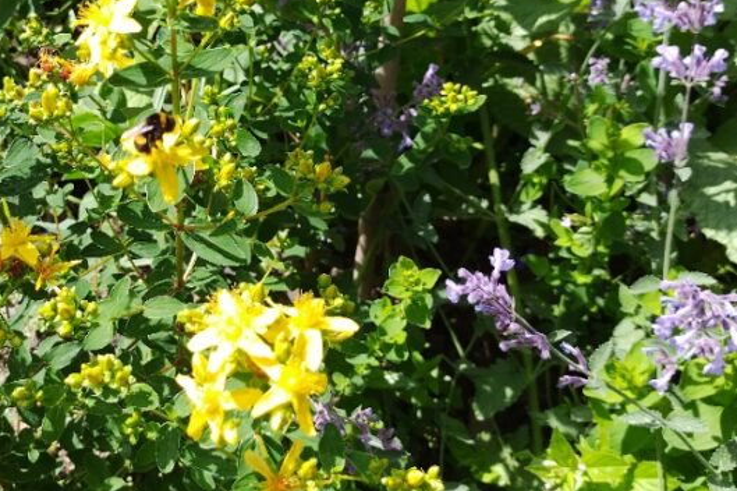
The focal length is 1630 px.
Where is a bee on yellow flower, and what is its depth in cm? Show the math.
Position in the image: (160, 158)
Opposite edges: (113, 170), (204, 147)
Apparent size = √((204 - 113)² + (170 - 147)²) = 94 px
Actual size ≈ 3.5 cm
Distance = focal length × actual size / apparent size = 1630 × 3.5 / 94 = 60.7 cm
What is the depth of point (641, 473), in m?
0.724
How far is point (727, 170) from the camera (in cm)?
76.7
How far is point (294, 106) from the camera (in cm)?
74.1
